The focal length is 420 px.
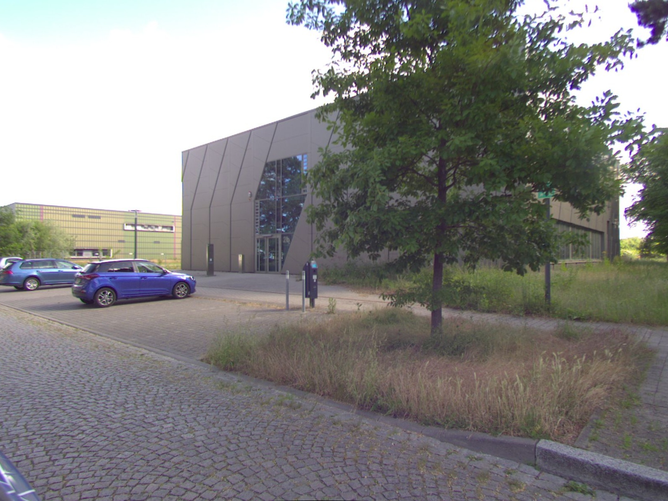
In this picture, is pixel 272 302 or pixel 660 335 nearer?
pixel 660 335

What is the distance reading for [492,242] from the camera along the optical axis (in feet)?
19.8

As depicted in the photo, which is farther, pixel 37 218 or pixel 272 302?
pixel 37 218

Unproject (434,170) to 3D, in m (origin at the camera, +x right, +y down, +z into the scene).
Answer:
(1.64, -1.27, 6.87)

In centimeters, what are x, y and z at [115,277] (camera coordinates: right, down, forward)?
(-708, 85, 1326)

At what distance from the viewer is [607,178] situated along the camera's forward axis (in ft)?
15.6

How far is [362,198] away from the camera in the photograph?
6.14 m

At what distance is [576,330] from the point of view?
7.15 metres

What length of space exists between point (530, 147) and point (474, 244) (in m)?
1.48

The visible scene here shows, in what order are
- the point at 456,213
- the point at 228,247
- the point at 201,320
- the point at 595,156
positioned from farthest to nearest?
the point at 228,247, the point at 201,320, the point at 456,213, the point at 595,156

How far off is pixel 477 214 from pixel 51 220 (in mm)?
86335

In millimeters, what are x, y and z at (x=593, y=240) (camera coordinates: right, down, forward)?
(4320, -158, 7053)

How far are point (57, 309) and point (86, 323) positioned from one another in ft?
13.0

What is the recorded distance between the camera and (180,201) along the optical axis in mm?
34787

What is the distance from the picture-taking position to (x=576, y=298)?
10543 millimetres

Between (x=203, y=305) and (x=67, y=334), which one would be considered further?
(x=203, y=305)

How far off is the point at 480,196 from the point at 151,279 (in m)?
12.1

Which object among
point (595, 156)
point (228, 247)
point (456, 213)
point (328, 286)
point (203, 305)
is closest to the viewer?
point (595, 156)

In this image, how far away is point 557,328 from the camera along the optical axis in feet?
26.4

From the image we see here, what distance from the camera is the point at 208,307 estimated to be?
1259cm

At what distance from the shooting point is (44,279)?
19717 millimetres

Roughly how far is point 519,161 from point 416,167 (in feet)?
5.23

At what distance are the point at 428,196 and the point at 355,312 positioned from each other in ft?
13.7
